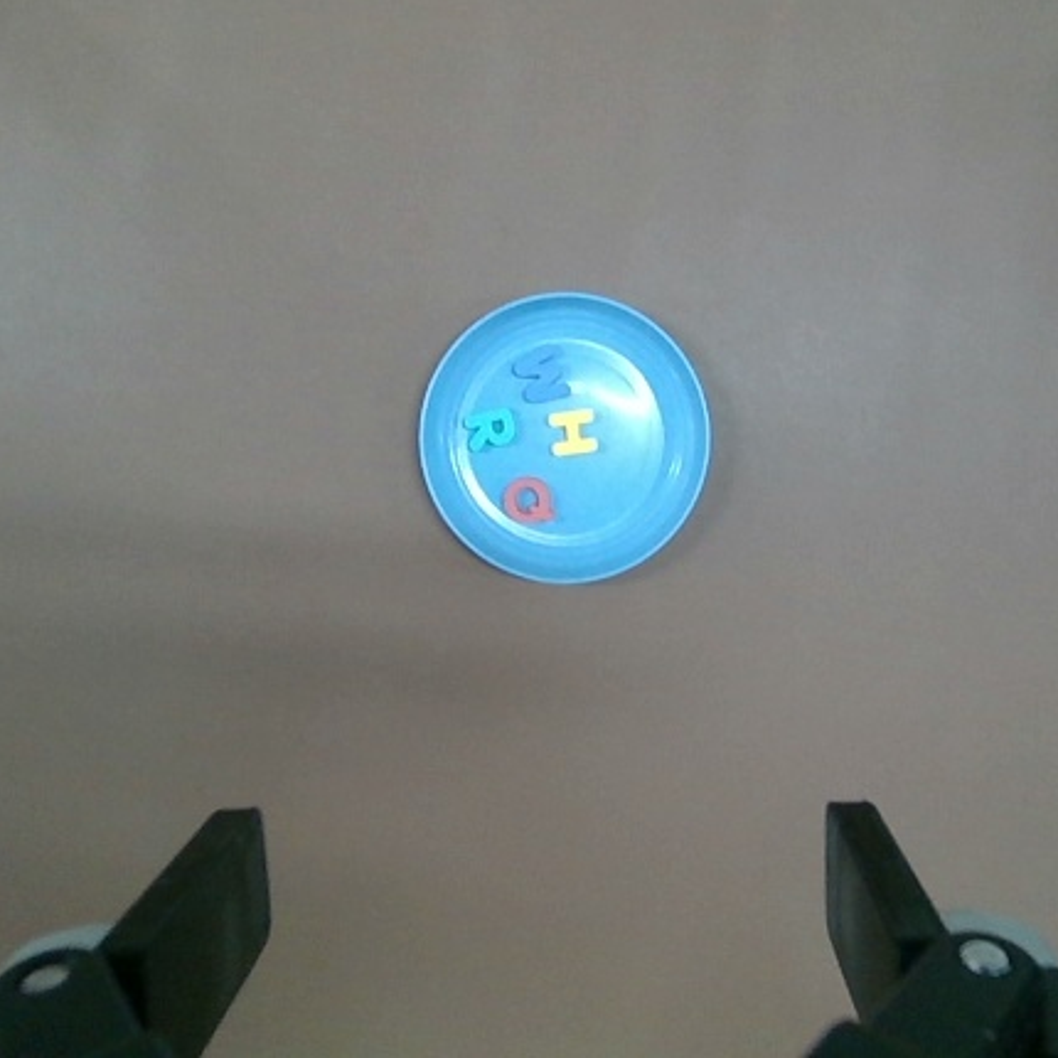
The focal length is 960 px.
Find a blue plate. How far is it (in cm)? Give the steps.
Position in the image: (640, 444)
Edges: (419, 439), (712, 439)
Span in pixels = 712 - 419 = 293 px
Actual span ≈ 20.1 cm
Depth = focal length · actual span / span in pixels = 960 · 20.1 / 293 = 65.9 cm
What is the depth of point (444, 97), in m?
0.66
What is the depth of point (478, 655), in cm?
67.8
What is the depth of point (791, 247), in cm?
66.6
